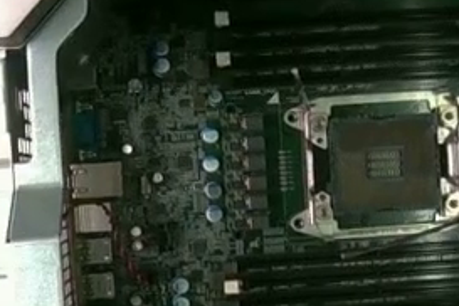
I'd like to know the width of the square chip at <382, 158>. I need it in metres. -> 0.058 m
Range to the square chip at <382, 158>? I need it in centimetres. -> 35.0 cm
